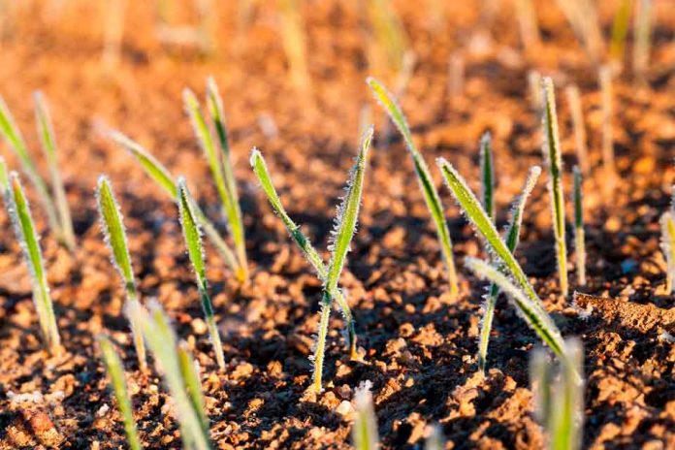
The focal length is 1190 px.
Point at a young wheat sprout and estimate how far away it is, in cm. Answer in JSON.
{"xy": [339, 249], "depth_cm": 35.4}
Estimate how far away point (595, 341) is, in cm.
35.8
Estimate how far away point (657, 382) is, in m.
0.336
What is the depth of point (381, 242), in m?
0.466
